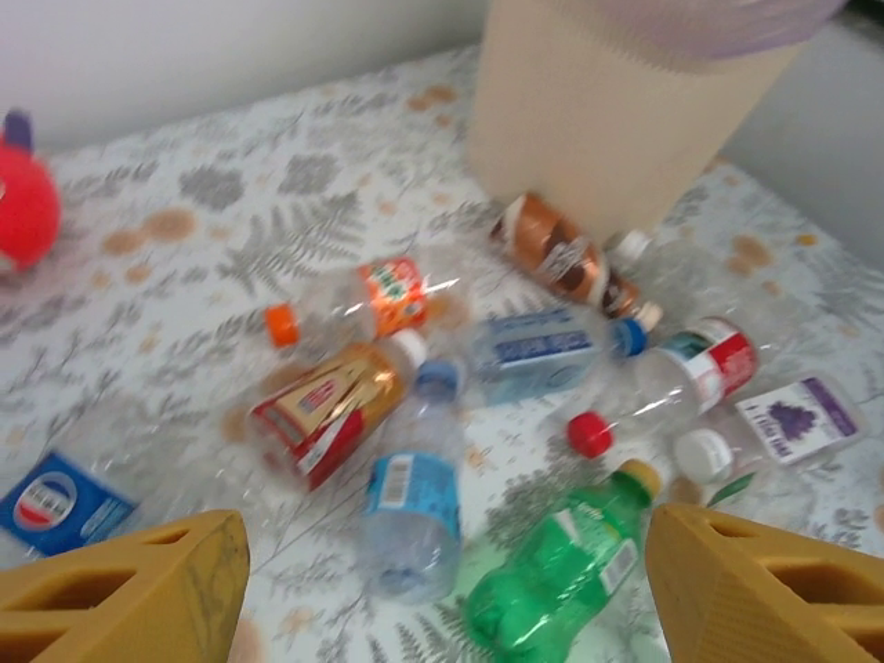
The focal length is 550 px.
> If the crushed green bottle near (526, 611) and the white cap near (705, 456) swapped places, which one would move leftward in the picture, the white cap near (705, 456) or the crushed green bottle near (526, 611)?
The white cap
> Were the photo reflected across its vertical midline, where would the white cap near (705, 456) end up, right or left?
Left
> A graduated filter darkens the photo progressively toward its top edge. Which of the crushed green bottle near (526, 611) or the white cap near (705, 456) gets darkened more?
The white cap
